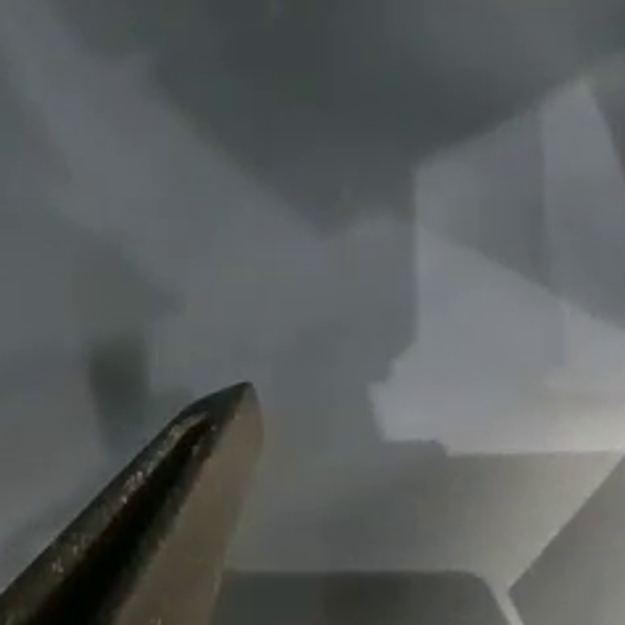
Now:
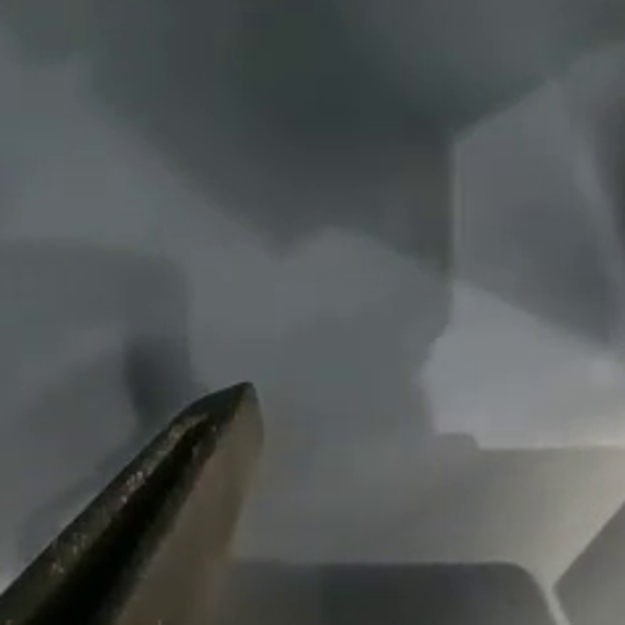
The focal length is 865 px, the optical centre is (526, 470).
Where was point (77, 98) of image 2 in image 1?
[131, 89]
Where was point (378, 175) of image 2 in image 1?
[413, 165]
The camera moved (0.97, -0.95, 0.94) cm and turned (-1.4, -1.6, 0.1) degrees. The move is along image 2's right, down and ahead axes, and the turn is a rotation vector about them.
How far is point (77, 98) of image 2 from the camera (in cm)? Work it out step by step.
Same point in image 1: (131, 89)
Lens distortion: small
With the camera's turn undone = (131, 89) rotated by (1.4, 1.6, -0.1) degrees = (155, 69)
Disparity in x = 155 − 77 = 78 px
Pixels from centre = 155 − 526 = -371 px
Depth = (focal length × move right − pixels from centre × move ahead) / disparity = (865 × 0.97 − (-371) × 0.94) / 78 = (839.05 − (-348.74)) / 78 = 1187.79 / 78 = 15.2 cm
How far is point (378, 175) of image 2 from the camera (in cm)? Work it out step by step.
Same point in image 1: (413, 165)
Lens distortion: small
With the camera's turn undone = (413, 165) rotated by (1.4, 1.6, -0.1) degrees = (436, 142)
Disparity in x = 436 − 378 = 58 px
Pixels from centre = 436 − 526 = -90 px
Depth = (focal length × move right − pixels from centre × move ahead) / disparity = (865 × 0.97 − (-90) × 0.94) / 58 = (839.05 − (-84.6)) / 58 = 923.65 / 58 = 15.9 cm
